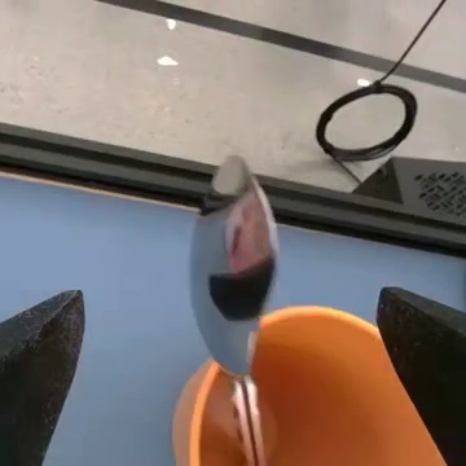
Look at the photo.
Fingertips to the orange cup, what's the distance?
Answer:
3.2 in
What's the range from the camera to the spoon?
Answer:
3.3 in
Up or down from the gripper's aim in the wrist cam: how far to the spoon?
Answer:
up: 0.8 in
